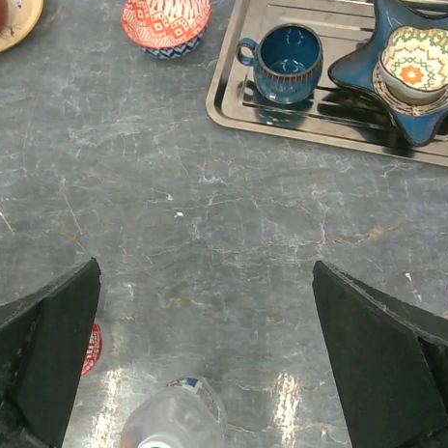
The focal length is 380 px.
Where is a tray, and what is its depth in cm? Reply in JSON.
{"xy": [340, 119], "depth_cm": 47.7}
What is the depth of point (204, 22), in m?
0.48
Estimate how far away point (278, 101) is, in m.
0.48
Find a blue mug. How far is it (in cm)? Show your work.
Location: (286, 61)
Edge pixels: (271, 29), (296, 101)
Size in the image = √((296 - 271)² + (101 - 29)²) = 76 px
Actual size ≈ 9.0 cm
Distance = focal length · actual size / size in the image = 380 · 9.0 / 76 = 45.0 cm
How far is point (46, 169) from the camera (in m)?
0.49
